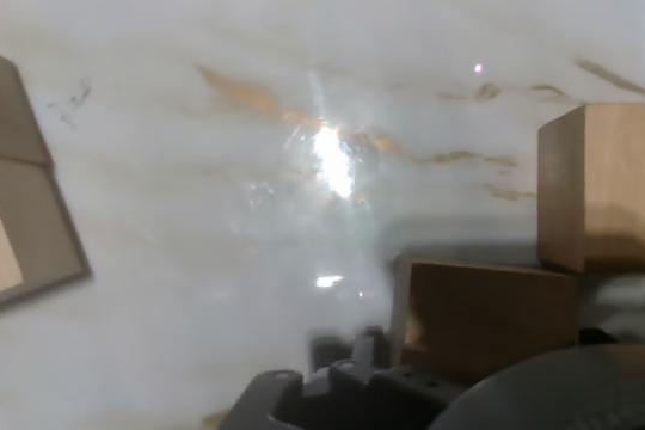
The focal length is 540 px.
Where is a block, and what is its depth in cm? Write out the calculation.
Position in the image: (640, 160)
Opposite edges: (640, 104), (640, 271)
Apparent span = 271 - 104 = 167 px
Physical span ≈ 5.9 cm
Distance = focal length × physical span / apparent span = 540 × 5.9 / 167 = 19.1 cm
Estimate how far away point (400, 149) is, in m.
0.25
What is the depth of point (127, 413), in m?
0.24
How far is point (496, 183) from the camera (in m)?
0.25
